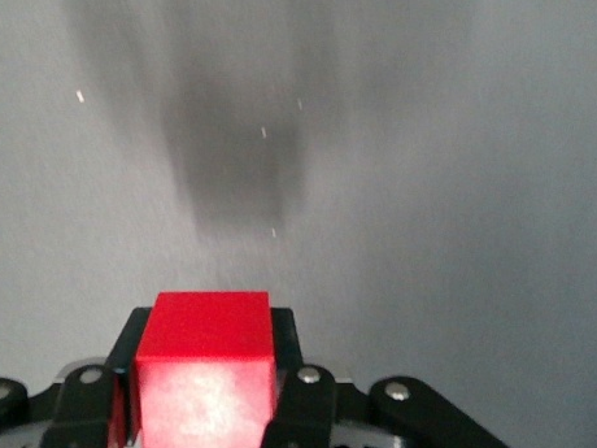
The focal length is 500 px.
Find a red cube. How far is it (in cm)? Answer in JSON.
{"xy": [207, 369], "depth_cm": 12.6}
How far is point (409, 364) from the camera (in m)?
0.228
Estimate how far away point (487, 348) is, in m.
0.226
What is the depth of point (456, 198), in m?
0.201
